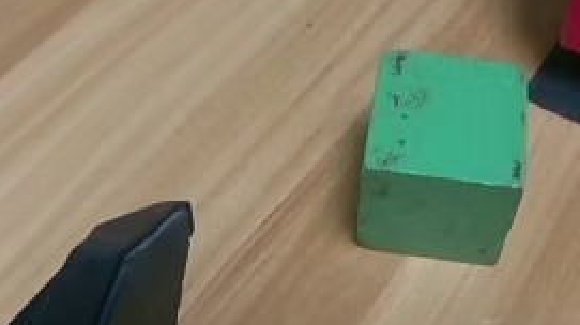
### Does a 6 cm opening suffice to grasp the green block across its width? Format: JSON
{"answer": true}

